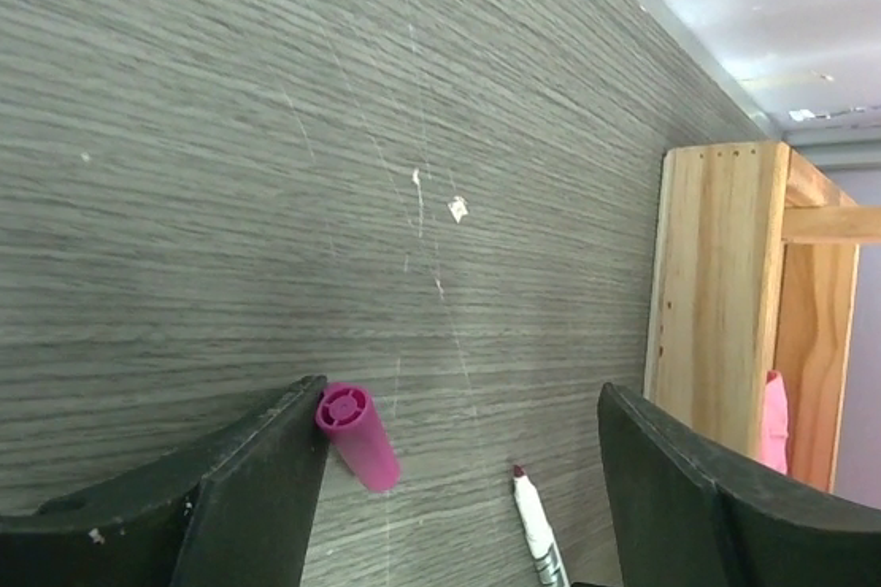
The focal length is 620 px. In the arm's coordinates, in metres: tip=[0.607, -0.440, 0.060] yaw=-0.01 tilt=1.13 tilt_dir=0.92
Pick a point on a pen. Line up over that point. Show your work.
Pen: at (538, 532)
Spot straight below the gripper: (380, 380)
Gap right in the picture ≈ 0.078 m
Gap up in the picture ≈ -0.065 m
Picture right, in the arm's axes = (cos(yaw), sin(yaw)) = (cos(-0.01), sin(-0.01)) = (1.000, -0.010)
Picture up, in the arm's axes = (-sin(yaw), cos(yaw)) = (0.010, 1.000)
Move = gap right × picture right + gap up × picture up = 0.078 × (1.000, -0.010) + (-0.065) × (0.010, 1.000) = (0.077, -0.066) m
Target = tip + move = (0.607, -0.440) + (0.077, -0.066) = (0.684, -0.506) m
Distance to move = √(0.077² + (-0.066)²) = 0.101 m
Lined up before the move (within 0.02 m)? 0.101 ≥ 0.02, so no
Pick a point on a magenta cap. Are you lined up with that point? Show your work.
Magenta cap: at (348, 418)
Spot straight below the gripper: (380, 380)
Gap right in the picture ≈ -0.027 m
Gap up in the picture ≈ -0.002 m
Picture right, in the arm's axes = (cos(yaw), sin(yaw)) = (cos(-0.01), sin(-0.01)) = (1.000, -0.010)
Picture up, in the arm's axes = (-sin(yaw), cos(yaw)) = (0.010, 1.000)
Move = gap right × picture right + gap up × picture up = -0.027 × (1.000, -0.010) + (-0.002) × (0.010, 1.000) = (-0.027, -0.002) m
Target = tip + move = (0.607, -0.440) + (-0.027, -0.002) = (0.580, -0.442) m
Distance to move = √((-0.027)² + (-0.002)²) = 0.027 m
Lined up (within 0.02 m)? 0.027 ≥ 0.02, so no
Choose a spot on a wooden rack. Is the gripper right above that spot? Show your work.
Wooden rack: at (761, 235)
Spot straight below the gripper: (380, 380)
Gap right in the picture ≈ 0.170 m
Gap up in the picture ≈ 0.048 m
Picture right, in the arm's axes = (cos(yaw), sin(yaw)) = (cos(-0.01), sin(-0.01)) = (1.000, -0.010)
Picture up, in the arm's axes = (-sin(yaw), cos(yaw)) = (0.010, 1.000)
Move = gap right × picture right + gap up × picture up = 0.170 × (1.000, -0.010) + 0.048 × (0.010, 1.000) = (0.170, 0.046) m
Target = tip + move = (0.607, -0.440) + (0.170, 0.046) = (0.777, -0.394) m
Distance to move = √(0.170² + 0.046²) = 0.176 m
Lined up (within 0.02 m)? 0.176 ≥ 0.02, so no
